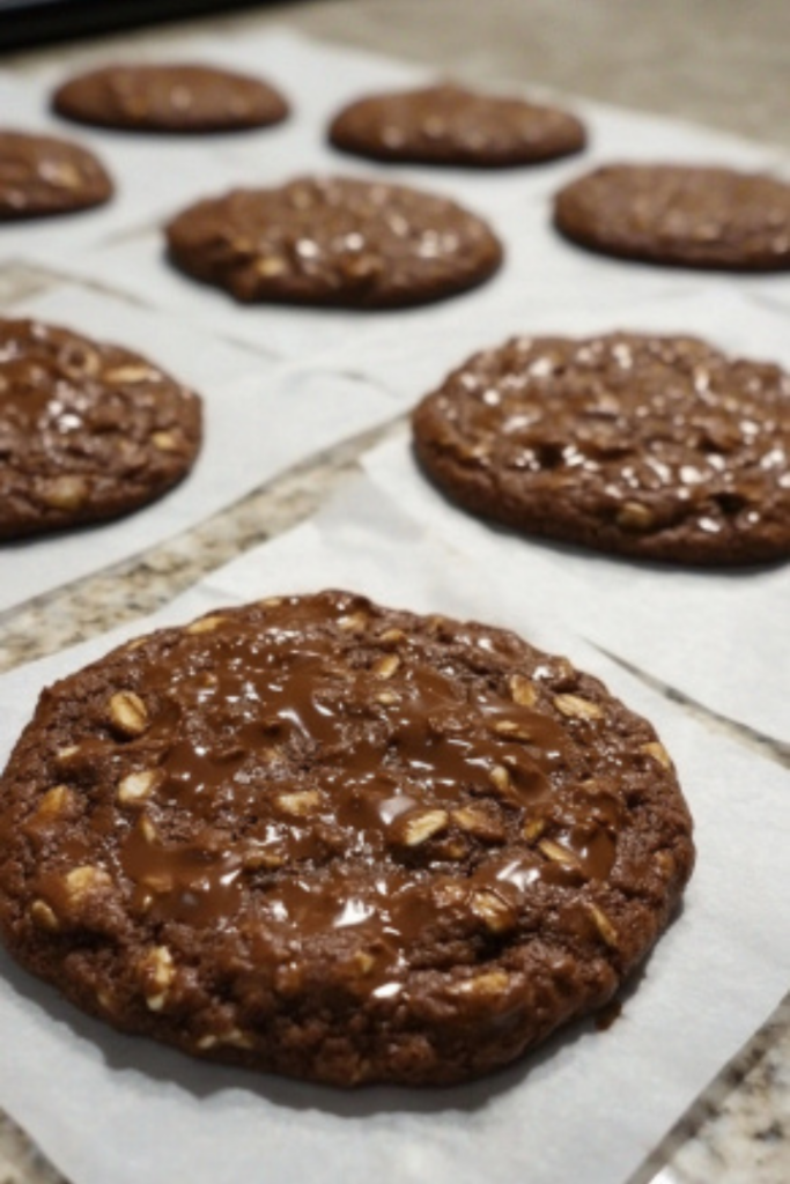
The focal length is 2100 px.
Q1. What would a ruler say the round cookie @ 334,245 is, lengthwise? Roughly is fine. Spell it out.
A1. three inches

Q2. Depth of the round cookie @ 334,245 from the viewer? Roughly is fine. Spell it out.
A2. twenty inches

